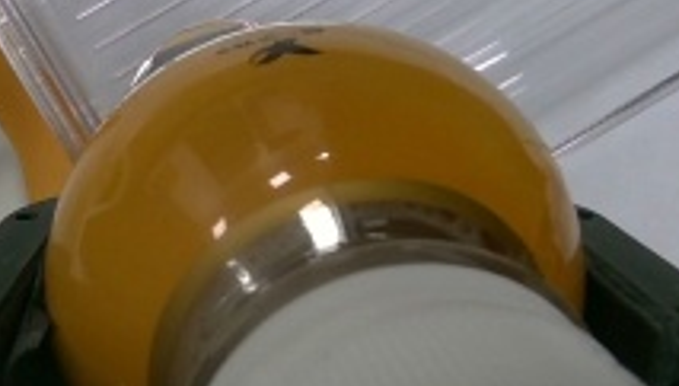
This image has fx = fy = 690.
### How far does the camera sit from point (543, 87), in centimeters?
24.5 centimeters.

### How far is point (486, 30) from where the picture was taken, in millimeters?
235 millimeters.

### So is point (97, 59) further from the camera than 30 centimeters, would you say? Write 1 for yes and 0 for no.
0

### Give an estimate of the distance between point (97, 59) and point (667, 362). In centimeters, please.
17.3 centimeters.

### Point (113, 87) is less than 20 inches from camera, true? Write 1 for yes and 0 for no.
1

